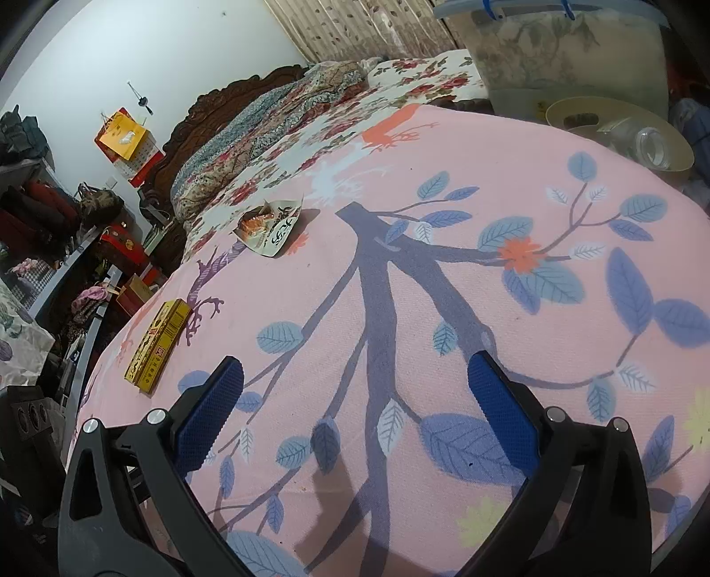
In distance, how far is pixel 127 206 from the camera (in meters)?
1.655

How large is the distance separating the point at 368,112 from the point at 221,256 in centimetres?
72.9

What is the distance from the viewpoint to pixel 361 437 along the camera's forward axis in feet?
0.384

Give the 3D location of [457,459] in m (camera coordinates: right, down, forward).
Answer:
(0.043, 0.072, 0.091)

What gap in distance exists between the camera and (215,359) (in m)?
0.210

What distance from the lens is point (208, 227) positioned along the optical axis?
83.5 centimetres

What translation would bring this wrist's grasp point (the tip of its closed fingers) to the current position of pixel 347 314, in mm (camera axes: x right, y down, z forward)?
(-6, -19, 43)

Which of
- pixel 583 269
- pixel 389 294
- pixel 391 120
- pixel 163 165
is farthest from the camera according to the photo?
pixel 163 165

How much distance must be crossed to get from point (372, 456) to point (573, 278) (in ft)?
0.443

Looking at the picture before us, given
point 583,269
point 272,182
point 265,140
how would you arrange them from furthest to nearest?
1. point 265,140
2. point 272,182
3. point 583,269

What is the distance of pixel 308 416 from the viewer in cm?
13.7

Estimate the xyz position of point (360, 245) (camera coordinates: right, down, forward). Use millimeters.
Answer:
(5, -31, 211)

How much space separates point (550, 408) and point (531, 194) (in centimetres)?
15.4

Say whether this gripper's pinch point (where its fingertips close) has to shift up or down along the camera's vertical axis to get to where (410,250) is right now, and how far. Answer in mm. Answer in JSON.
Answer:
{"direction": "up", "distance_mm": 60}

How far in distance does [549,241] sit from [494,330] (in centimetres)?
6.8

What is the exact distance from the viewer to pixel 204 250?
460mm

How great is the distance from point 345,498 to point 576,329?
133mm

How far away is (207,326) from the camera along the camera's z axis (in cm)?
25.2

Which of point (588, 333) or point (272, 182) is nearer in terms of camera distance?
point (588, 333)

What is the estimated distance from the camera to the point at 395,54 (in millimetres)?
1157

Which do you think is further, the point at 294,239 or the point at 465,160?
the point at 294,239

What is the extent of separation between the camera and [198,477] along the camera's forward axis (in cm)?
13.6

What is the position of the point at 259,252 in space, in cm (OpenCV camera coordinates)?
(-10.8, -3.8, 29.6)

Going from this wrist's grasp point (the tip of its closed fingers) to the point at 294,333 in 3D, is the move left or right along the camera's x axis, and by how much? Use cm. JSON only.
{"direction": "left", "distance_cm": 4.2}

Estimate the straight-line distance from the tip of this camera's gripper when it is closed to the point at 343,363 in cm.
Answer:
2.2

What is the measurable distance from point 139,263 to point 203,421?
218.1 centimetres

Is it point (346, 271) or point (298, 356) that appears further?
point (346, 271)
